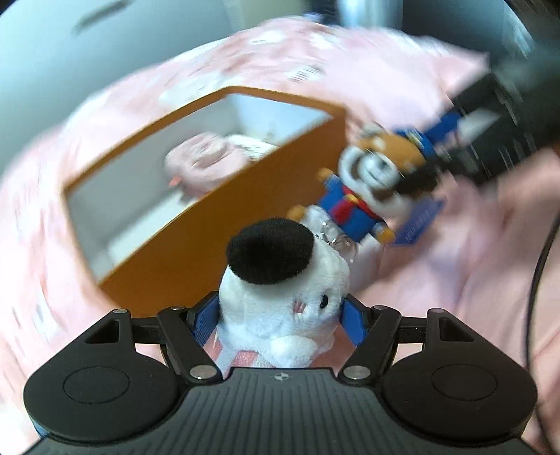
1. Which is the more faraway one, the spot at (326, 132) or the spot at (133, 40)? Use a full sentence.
Between the spot at (326, 132) and the spot at (133, 40), the more distant from the lens is the spot at (133, 40).
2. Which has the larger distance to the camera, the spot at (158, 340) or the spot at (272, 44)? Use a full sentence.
Between the spot at (158, 340) and the spot at (272, 44), the more distant from the lens is the spot at (272, 44).
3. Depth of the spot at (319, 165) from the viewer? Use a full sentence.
The spot at (319, 165) is at a depth of 26.3 centimetres.
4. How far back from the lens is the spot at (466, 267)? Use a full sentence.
From the lens, the spot at (466, 267) is about 19.6 centimetres away.
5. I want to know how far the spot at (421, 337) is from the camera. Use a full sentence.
The distance between the lens and the spot at (421, 337) is 7.8 centimetres.
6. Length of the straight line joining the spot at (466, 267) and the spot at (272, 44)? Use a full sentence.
The 3D distance between the spot at (466, 267) and the spot at (272, 44) comes to 94.6 centimetres.
